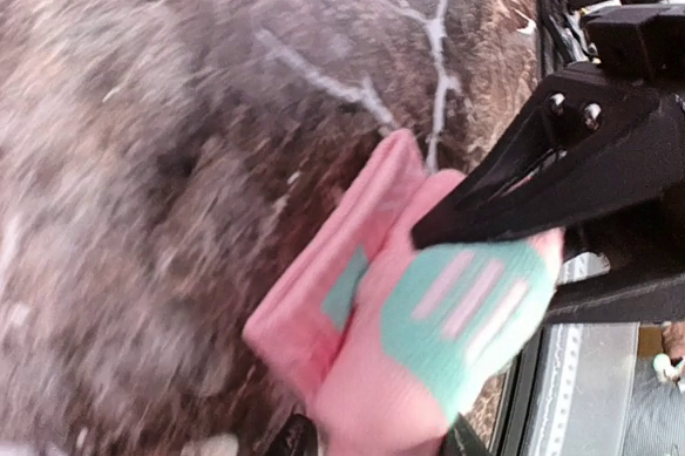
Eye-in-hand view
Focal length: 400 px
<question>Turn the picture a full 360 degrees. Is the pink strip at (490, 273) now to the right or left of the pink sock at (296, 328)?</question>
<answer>Right.</answer>
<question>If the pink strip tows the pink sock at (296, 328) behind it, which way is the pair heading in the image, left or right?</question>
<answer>Right.</answer>
